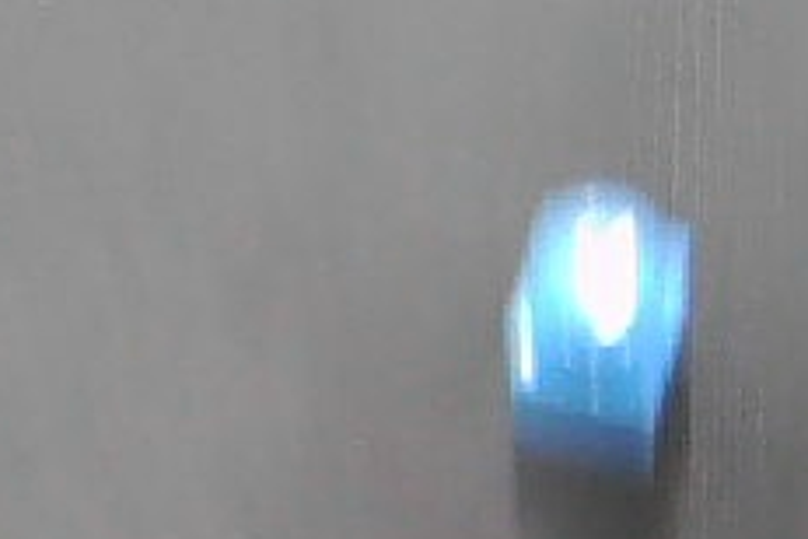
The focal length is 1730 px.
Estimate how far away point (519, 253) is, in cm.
38.1
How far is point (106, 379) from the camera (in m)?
0.37
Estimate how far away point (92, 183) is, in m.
0.39
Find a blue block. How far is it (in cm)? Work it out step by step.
Pixel: (599, 344)
Opposite edges: (507, 318), (683, 346)
Size in pixels = √((683 − 507)² + (346 − 318)²) = 178 px
True size ≈ 3.4 cm
Distance from the camera = focal length × true size / size in pixels = 1730 × 3.4 / 178 = 33.0 cm
